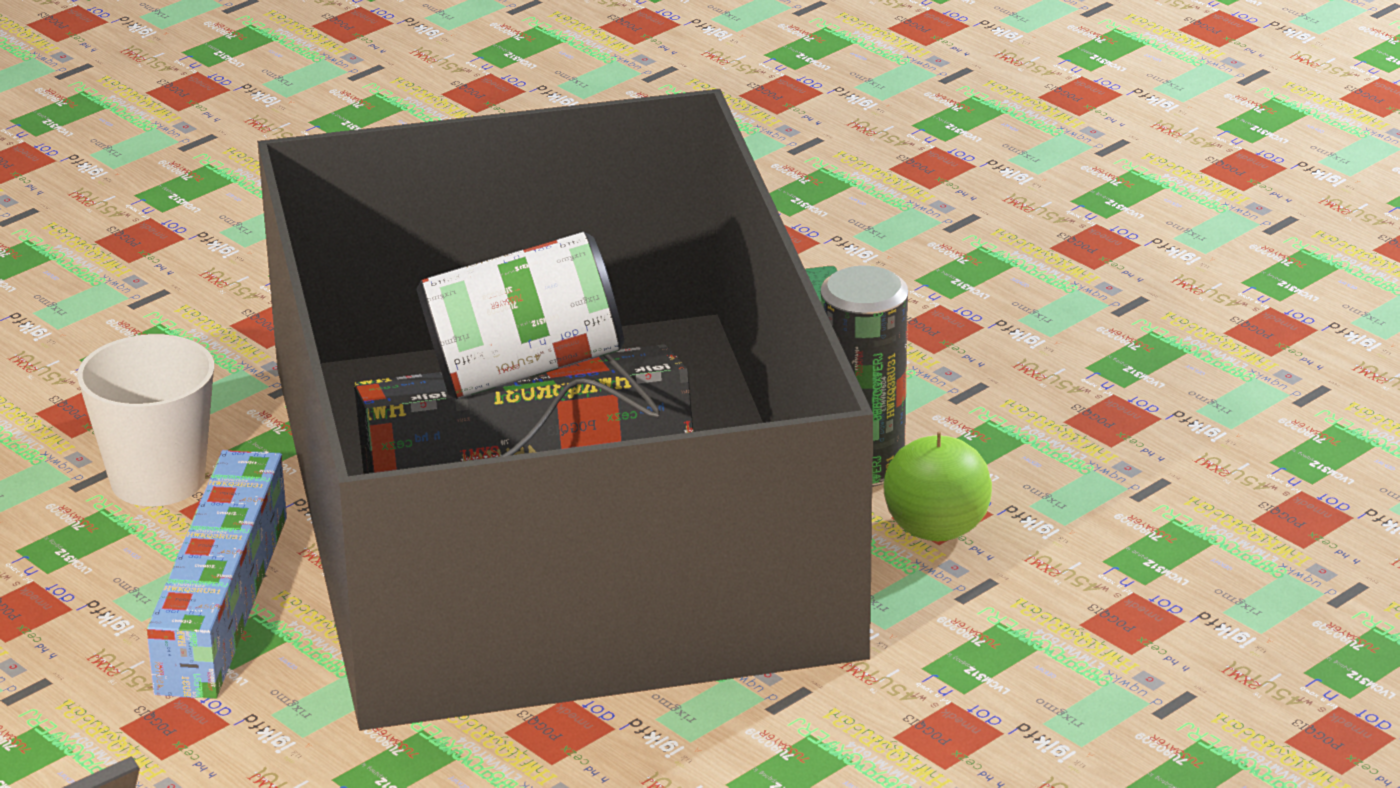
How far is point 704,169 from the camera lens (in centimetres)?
247.3

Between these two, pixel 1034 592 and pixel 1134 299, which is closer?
pixel 1034 592

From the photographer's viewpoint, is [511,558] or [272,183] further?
[272,183]

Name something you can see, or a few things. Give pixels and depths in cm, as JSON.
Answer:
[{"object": "cup", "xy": [150, 415], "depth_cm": 230.7}, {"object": "can", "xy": [521, 315], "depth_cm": 223.1}]

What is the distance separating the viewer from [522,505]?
210.1 centimetres

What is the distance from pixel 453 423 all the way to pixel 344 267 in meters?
0.22

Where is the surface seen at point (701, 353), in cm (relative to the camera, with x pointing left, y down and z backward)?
(-0.1, -2.7, -249.2)

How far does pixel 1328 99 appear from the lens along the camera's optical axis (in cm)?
278.4

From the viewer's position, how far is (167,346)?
237.1cm

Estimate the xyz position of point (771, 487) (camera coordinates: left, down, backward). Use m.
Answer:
(-0.040, 0.053, -2.130)

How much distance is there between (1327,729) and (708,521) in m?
0.37

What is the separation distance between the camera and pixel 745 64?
284.4cm

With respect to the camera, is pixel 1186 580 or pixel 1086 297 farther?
pixel 1086 297

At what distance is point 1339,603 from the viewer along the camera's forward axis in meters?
2.25

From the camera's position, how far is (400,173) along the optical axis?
7.962 feet

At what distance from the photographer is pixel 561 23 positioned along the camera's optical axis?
2906 mm

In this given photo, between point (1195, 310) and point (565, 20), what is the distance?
61.8cm

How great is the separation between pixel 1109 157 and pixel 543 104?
0.42m
